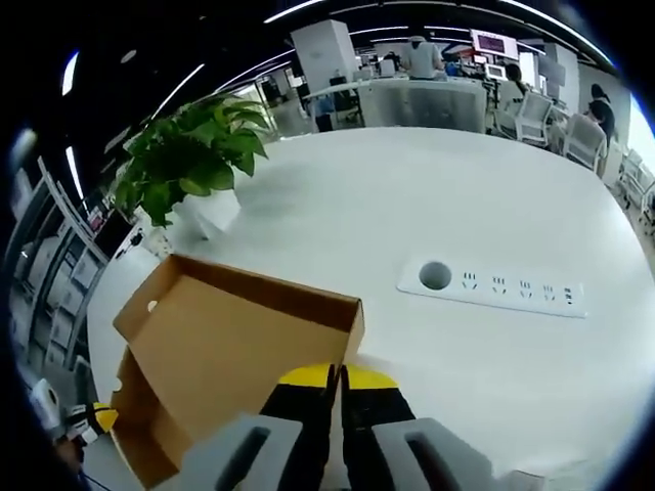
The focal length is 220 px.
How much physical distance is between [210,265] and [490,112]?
2959 millimetres

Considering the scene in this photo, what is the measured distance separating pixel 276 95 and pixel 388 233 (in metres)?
6.221

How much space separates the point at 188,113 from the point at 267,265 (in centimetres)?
33.0

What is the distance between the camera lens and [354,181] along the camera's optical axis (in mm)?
429

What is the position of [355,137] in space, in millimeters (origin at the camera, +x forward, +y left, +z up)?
(611, -56, 408)

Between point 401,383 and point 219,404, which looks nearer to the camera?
point 219,404

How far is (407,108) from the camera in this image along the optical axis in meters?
0.626

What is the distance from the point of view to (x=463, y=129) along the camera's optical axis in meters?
0.580

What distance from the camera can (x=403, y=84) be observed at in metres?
0.547

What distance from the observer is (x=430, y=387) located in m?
0.174

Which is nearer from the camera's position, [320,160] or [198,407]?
[198,407]

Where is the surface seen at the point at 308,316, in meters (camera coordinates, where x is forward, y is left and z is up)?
(0.178, 0.025, -0.045)

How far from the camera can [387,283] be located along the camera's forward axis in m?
0.261

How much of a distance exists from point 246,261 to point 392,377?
295 millimetres

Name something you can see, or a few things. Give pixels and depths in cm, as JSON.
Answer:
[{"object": "white power strip", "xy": [491, 292], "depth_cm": 21.4}]

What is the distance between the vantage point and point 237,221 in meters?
0.449

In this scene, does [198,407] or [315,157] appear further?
[315,157]

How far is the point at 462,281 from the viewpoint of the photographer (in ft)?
0.768
